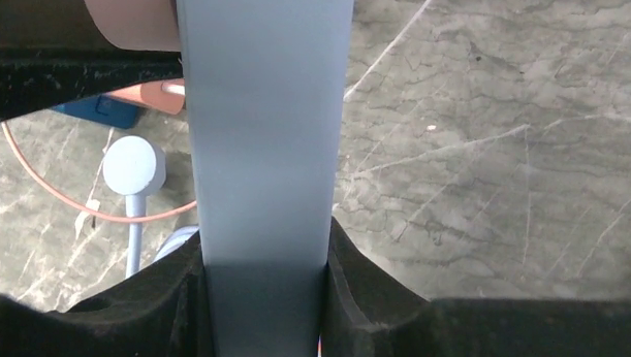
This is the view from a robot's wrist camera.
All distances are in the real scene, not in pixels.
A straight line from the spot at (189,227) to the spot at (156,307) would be 22.2cm long.
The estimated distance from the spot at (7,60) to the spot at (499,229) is 21.7cm.
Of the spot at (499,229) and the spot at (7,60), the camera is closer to the spot at (7,60).
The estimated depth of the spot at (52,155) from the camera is 33.3cm.
